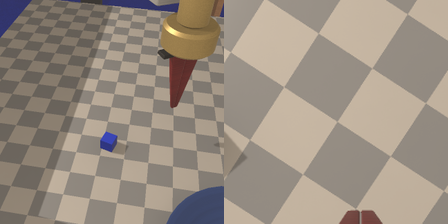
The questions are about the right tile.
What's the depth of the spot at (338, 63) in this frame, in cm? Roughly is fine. 24 cm
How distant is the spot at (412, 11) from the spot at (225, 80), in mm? 133 mm
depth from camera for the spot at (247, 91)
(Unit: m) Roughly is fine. 0.24 m
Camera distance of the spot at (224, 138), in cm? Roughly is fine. 24 cm
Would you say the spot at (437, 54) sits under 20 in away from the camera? Yes
